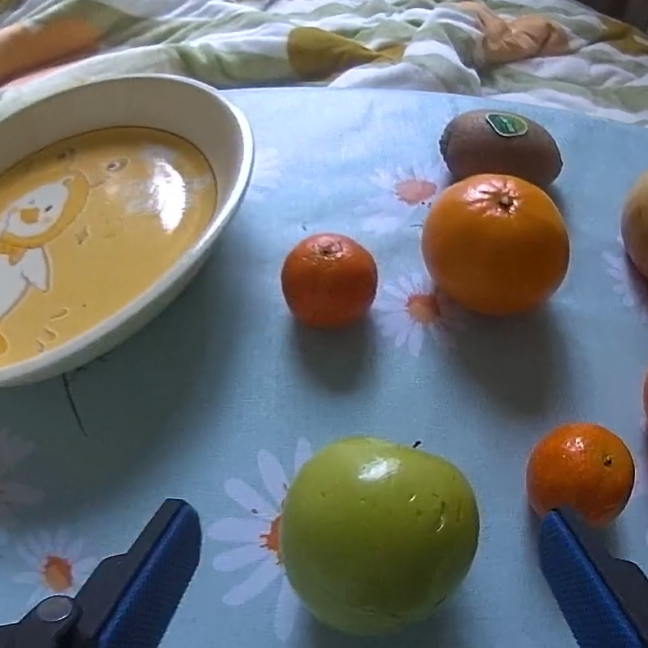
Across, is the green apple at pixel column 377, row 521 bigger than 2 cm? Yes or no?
Yes.
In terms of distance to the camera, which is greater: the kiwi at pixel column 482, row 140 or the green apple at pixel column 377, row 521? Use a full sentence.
Of the kiwi at pixel column 482, row 140 and the green apple at pixel column 377, row 521, the more remote from the camera is the kiwi.
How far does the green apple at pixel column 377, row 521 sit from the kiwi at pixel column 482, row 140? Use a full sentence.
In the real scene, the kiwi at pixel column 482, row 140 and the green apple at pixel column 377, row 521 are separated by 18.8 cm, point to point.
